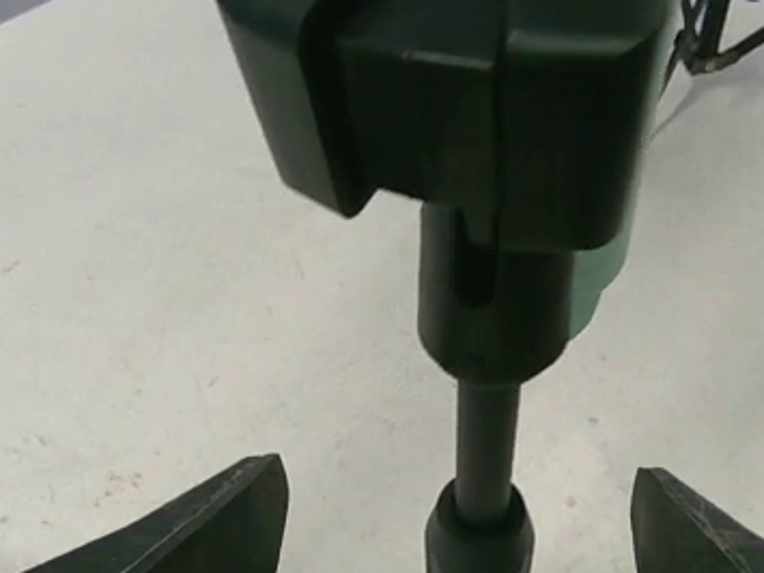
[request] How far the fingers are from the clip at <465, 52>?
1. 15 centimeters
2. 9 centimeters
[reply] 2
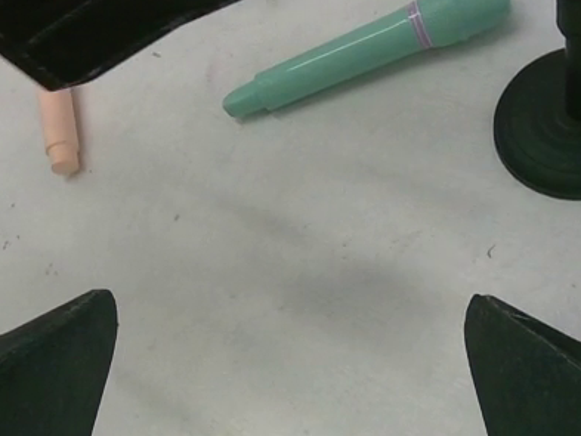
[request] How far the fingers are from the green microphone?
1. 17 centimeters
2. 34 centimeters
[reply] 2
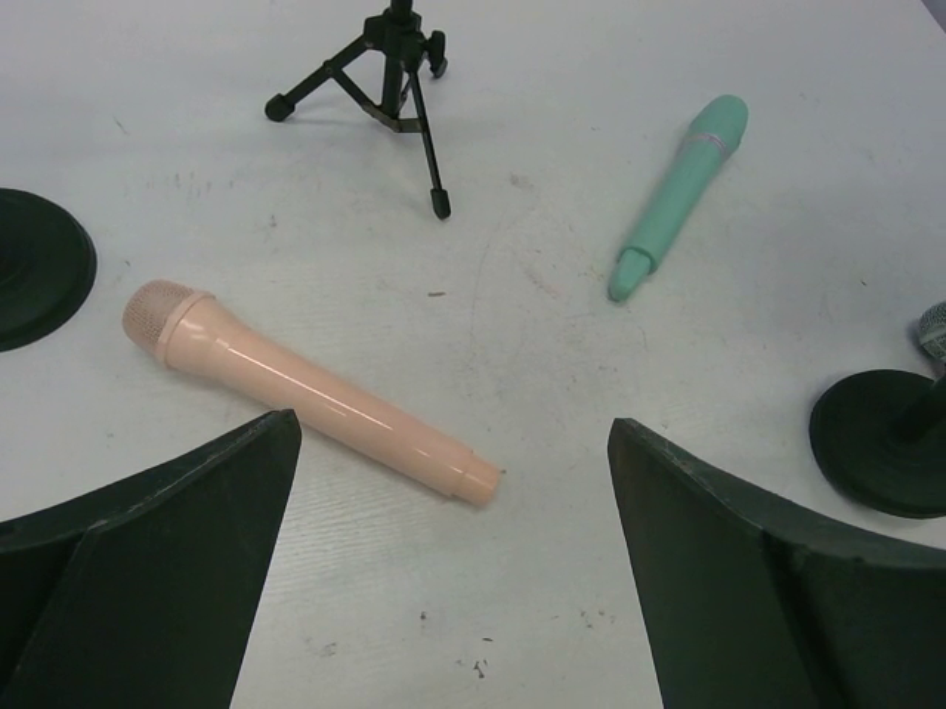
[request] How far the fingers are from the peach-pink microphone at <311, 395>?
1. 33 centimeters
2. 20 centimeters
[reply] 2
